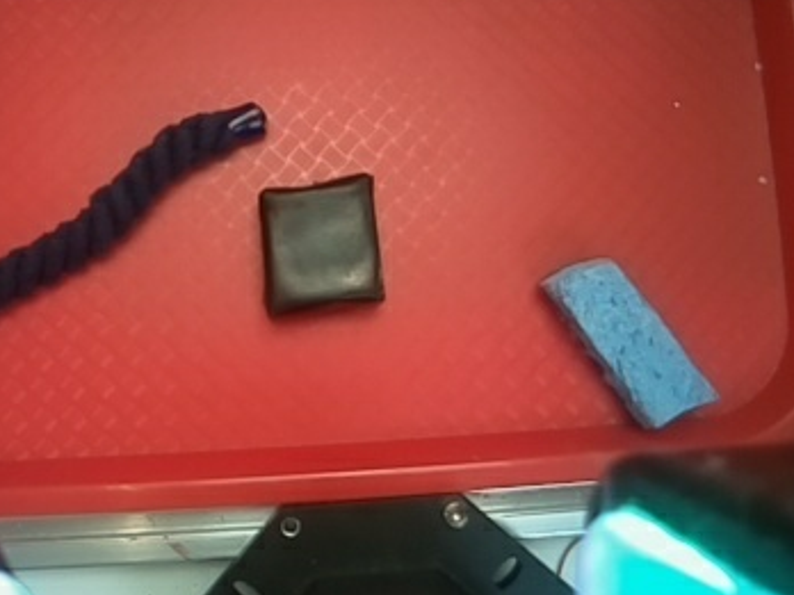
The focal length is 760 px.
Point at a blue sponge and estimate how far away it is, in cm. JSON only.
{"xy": [658, 379], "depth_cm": 27.8}
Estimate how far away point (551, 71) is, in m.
0.298
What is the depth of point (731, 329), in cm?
29.3
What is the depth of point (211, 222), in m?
0.292
